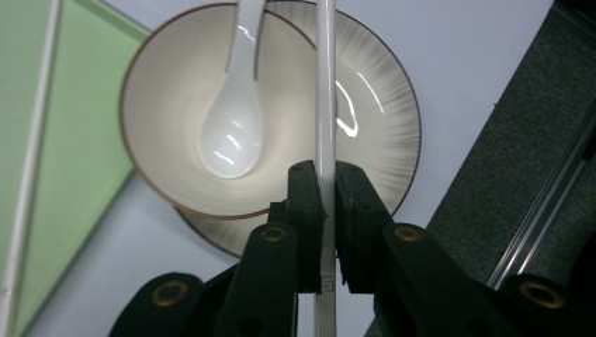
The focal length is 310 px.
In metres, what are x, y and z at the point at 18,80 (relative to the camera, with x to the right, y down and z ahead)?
(-0.200, -0.063, 0.218)

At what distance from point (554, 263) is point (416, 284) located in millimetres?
1215

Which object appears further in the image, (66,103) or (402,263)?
(66,103)

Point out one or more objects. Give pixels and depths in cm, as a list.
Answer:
- white chopstick (325, 84): 9.8 cm
- bowl (211, 90): 19.5 cm
- spoon (232, 132): 19.8 cm

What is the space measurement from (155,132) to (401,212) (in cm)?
18.4

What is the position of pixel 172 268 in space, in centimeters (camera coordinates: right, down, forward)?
(-9.1, 7.3, 22.1)

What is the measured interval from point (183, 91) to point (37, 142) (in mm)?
122

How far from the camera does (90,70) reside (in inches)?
8.77

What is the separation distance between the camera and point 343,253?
8.0cm

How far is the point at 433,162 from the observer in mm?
244

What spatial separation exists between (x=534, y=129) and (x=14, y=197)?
1224 millimetres

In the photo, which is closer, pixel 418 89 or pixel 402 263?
pixel 402 263

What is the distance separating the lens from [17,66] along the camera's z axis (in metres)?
0.22

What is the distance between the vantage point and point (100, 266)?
0.714 ft

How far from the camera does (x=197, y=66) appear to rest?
0.604 ft

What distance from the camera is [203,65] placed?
185 millimetres

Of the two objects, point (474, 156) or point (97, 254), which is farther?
point (474, 156)

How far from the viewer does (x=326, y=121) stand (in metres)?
0.10
